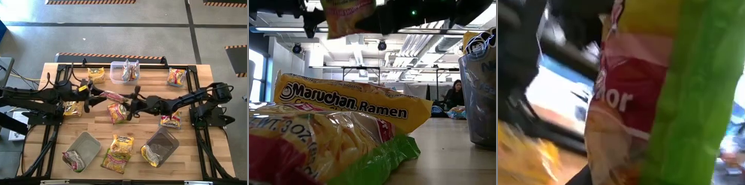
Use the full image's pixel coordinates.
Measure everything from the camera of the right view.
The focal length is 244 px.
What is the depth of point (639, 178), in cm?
6.5
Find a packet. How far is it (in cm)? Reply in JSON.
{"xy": [667, 121], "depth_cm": 6.1}
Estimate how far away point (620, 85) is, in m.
0.066
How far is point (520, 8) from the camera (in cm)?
43.2
